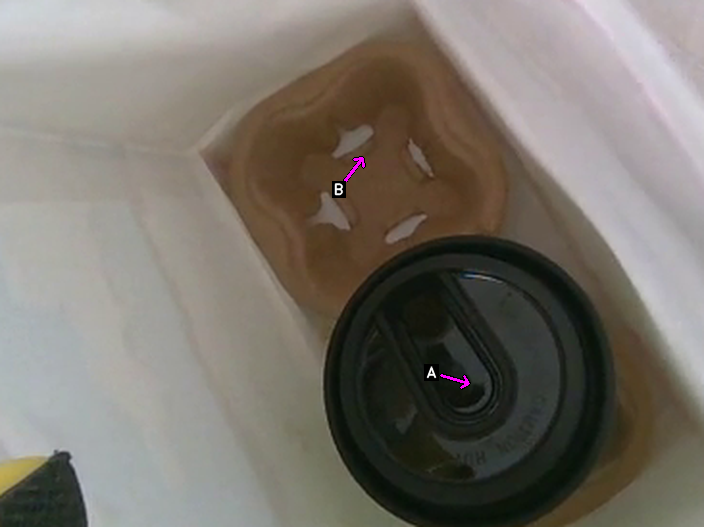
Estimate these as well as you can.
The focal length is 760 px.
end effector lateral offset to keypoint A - 1.2 centimetres right
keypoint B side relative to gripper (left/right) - left
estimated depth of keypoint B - 35.1 centimetres
